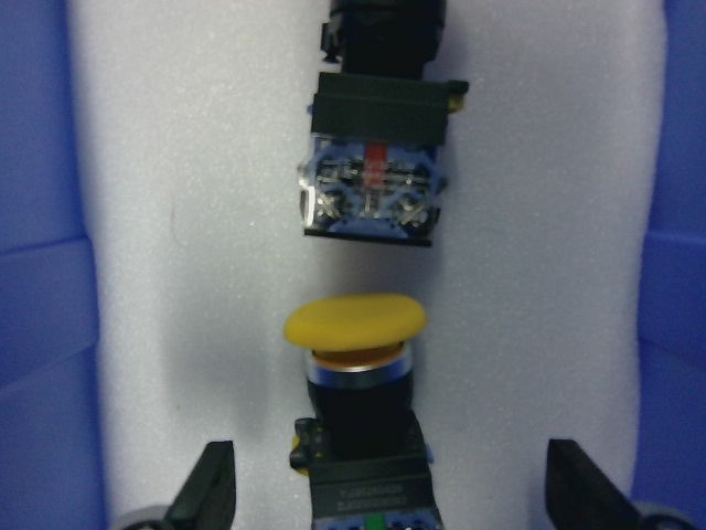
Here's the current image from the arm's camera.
In its own frame, the gripper should go toward the yellow mushroom cap at (346, 322) by 1.5 centimeters to the left and 4.6 centimeters up.
The z-distance from the camera to the yellow mushroom cap at (346, 322) is 13.4 centimeters.
